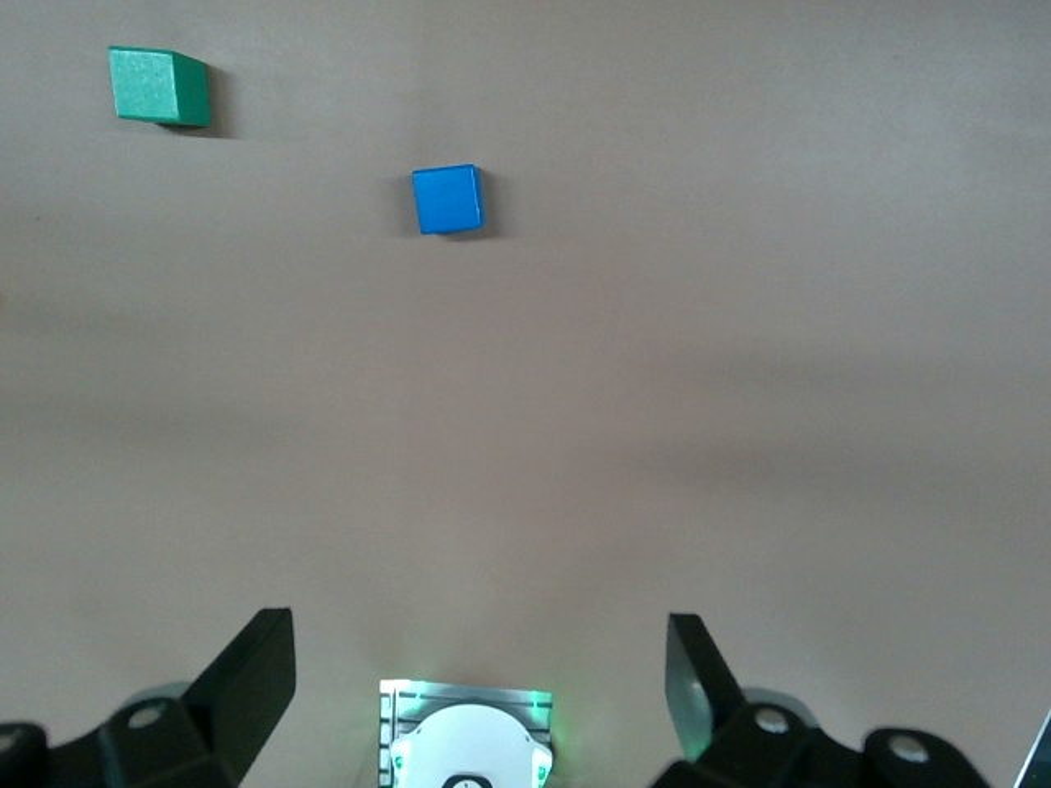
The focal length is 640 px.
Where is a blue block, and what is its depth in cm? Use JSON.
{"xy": [447, 189], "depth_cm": 50.4}
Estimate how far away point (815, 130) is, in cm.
53.5
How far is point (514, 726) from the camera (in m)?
0.71
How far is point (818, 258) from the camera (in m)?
0.57
